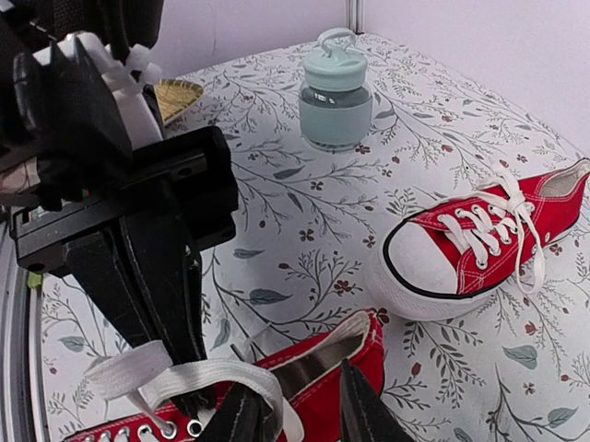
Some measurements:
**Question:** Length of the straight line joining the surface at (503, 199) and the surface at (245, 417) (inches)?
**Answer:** 9.2 inches

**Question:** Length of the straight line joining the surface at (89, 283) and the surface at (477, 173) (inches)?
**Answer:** 14.1 inches

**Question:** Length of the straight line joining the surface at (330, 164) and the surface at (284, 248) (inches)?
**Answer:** 4.6 inches

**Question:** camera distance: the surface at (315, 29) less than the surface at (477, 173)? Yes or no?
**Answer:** no

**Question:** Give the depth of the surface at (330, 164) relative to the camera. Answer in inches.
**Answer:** 13.0 inches

